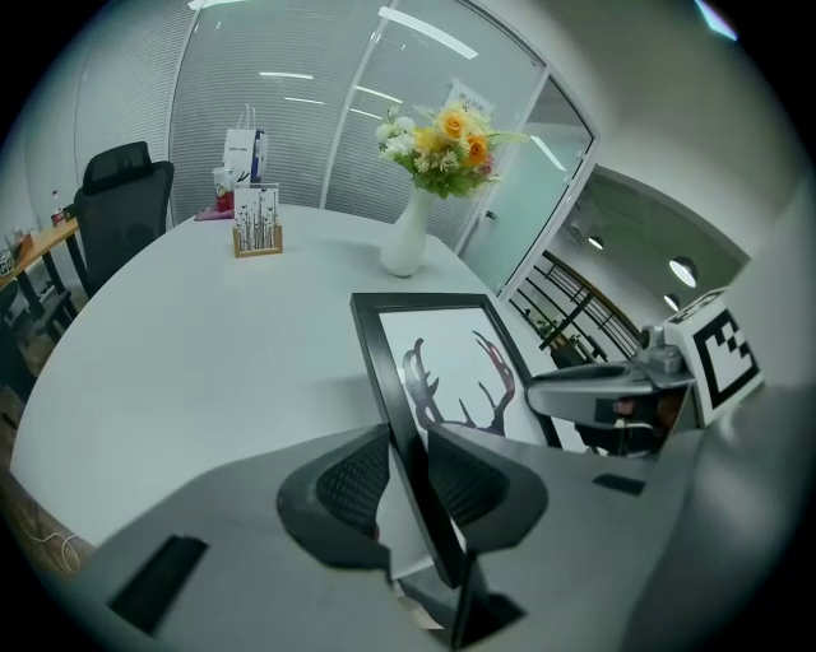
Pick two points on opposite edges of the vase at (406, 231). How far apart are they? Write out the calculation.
Physical size ~ 7.8 cm
Endpoints: (394, 224), (425, 242)
Size in the image = sqrt((425 - 394)**2 + (242 - 224)**2) = 36 px
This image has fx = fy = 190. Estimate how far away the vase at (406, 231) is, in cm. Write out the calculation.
Depth = focal length * physical size / size in the image = 190 * 7.8 / 36 = 41.2 cm
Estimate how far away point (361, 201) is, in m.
1.081
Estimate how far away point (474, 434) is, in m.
0.087
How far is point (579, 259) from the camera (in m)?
3.291
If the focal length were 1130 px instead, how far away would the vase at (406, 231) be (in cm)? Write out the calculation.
Depth = focal length * physical size / size in the image = 1130 * 7.8 / 36 = 244.8 cm
